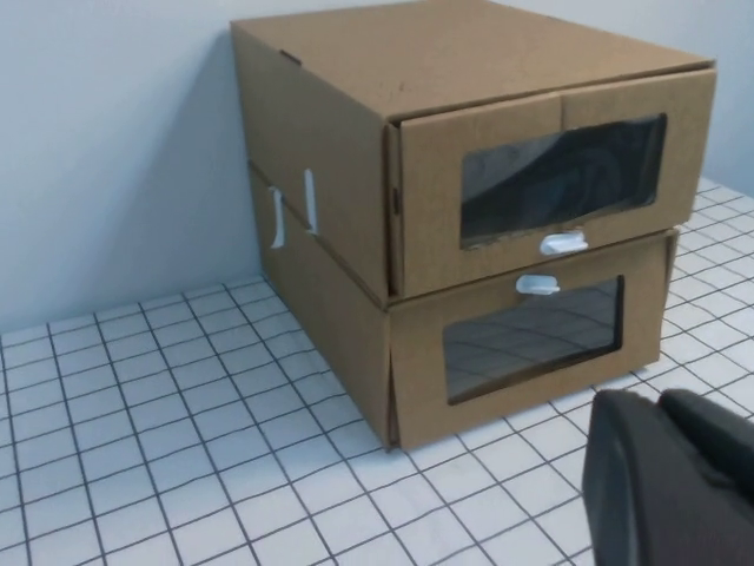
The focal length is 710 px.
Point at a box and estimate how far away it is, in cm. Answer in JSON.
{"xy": [420, 129], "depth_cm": 45.2}
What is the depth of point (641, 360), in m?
0.668
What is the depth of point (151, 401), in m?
0.660
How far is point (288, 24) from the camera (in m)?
0.701
